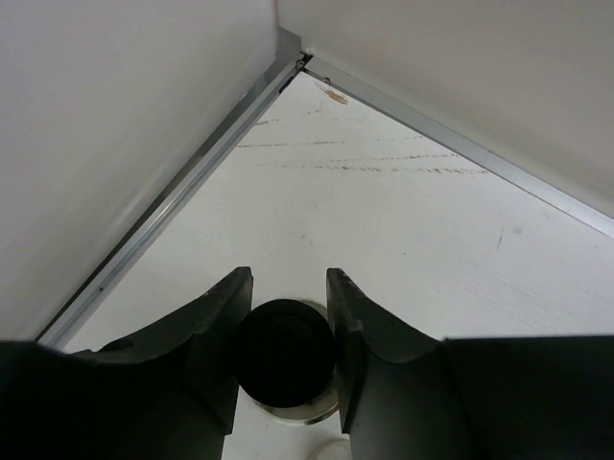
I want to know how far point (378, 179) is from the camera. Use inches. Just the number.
16.0
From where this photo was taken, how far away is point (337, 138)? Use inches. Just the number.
16.7
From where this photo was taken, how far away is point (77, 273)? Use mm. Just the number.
404
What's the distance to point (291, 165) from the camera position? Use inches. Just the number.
16.3
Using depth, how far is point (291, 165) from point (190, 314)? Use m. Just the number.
0.336
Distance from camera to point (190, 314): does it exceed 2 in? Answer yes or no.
Yes.
